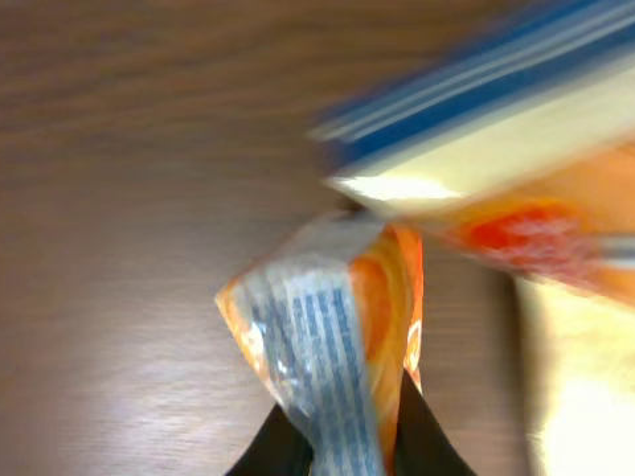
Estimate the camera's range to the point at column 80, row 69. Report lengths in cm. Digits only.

13.9

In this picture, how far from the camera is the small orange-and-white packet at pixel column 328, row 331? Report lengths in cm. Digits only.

6.4

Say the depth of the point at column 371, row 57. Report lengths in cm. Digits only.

10.8

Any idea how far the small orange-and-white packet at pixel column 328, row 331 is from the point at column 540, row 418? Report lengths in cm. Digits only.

8.7

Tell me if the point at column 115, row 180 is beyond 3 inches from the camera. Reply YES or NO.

YES

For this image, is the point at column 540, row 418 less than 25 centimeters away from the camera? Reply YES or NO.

YES

